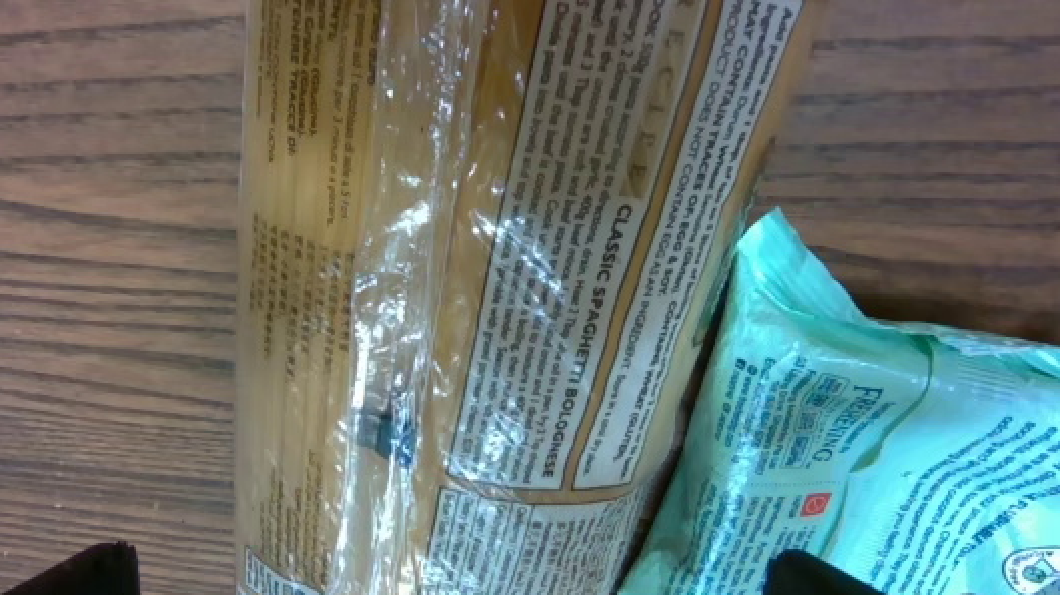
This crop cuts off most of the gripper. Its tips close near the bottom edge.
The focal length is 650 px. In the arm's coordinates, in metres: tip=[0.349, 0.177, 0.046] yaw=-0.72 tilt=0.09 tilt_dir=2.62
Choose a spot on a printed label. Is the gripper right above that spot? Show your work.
Printed label: at (525, 557)
Spot straight below the gripper: (461, 515)
Error right in the image ≈ 0.012 m
Error up in the image ≈ -0.009 m
Image right, in the arm's axes = (cos(yaw), sin(yaw)) = (cos(-0.72), sin(-0.72)) = (0.752, -0.659)
Image up, in the arm's axes = (-sin(yaw), cos(yaw)) = (0.659, 0.752)
Move = error right × image right + error up × image up = 0.012 × (0.752, -0.659) + (-0.009) × (0.659, 0.752) = (0.003, -0.015) m
Target = tip + move = (0.349, 0.177) + (0.003, -0.015) = (0.352, 0.162) m
Distance to move = √(0.003² + (-0.015)²) = 0.015 m
Lined up (within 0.02 m)? 0.015 < 0.02, so yes
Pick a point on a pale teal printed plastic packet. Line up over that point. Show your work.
Pale teal printed plastic packet: at (894, 445)
Spot straight below the gripper: (461, 515)
Error right in the image ≈ 0.072 m
Error up in the image ≈ 0.011 m
Image right, in the arm's axes = (cos(yaw), sin(yaw)) = (cos(-0.72), sin(-0.72)) = (0.752, -0.659)
Image up, in the arm's axes = (-sin(yaw), cos(yaw)) = (0.659, 0.752)
Move = error right × image right + error up × image up = 0.072 × (0.752, -0.659) + 0.011 × (0.659, 0.752) = (0.061, -0.039) m
Target = tip + move = (0.349, 0.177) + (0.061, -0.039) = (0.410, 0.138) m
Distance to move = √(0.061² + (-0.039)²) = 0.072 m
Lined up to begin with (within 0.02 m)? 0.072 ≥ 0.02, so no
